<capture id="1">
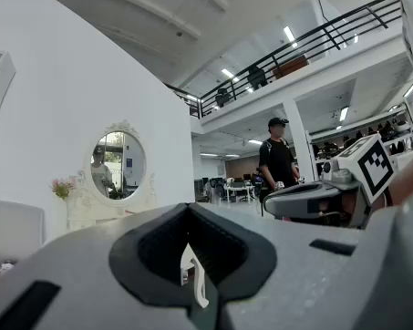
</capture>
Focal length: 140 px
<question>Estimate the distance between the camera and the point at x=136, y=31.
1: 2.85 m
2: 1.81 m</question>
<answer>1</answer>
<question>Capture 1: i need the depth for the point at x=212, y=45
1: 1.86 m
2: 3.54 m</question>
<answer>2</answer>
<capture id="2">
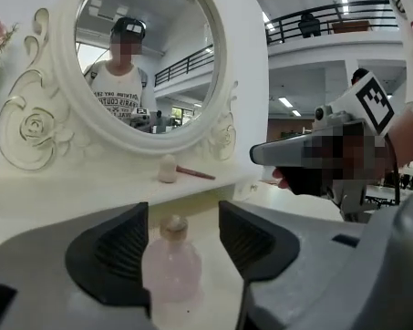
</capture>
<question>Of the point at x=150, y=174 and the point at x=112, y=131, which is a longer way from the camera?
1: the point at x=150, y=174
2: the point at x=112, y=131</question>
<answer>1</answer>
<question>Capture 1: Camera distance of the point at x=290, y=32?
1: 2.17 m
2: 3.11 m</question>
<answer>2</answer>
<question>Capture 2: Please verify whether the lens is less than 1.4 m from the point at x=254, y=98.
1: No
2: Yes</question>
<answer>2</answer>
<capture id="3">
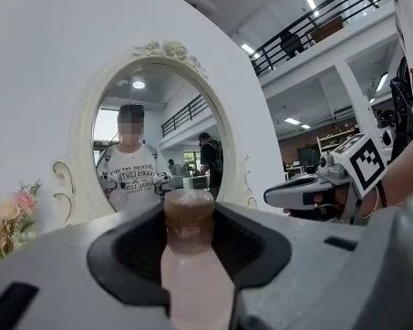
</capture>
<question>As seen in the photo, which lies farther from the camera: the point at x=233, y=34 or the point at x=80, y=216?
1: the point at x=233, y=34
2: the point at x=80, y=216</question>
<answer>1</answer>
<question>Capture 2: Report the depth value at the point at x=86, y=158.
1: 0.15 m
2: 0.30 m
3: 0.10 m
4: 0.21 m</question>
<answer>4</answer>
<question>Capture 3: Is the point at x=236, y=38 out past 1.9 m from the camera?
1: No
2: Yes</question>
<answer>2</answer>
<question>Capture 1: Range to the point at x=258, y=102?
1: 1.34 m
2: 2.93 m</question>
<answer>2</answer>
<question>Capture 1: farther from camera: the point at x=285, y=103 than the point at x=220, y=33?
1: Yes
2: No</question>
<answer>2</answer>
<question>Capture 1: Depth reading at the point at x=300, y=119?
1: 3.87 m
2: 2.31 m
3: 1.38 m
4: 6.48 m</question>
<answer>2</answer>
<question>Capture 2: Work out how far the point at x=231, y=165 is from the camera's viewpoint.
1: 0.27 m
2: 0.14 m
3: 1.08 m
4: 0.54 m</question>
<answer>4</answer>
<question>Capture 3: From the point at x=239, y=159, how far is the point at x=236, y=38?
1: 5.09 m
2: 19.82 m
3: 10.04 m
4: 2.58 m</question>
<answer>1</answer>
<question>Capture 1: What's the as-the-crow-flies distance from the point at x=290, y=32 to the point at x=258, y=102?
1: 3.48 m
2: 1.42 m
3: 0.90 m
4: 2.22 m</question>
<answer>1</answer>
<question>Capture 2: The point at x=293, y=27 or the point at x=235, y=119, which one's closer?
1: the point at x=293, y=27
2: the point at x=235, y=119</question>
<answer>2</answer>
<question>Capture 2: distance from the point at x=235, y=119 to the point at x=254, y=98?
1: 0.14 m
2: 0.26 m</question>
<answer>2</answer>
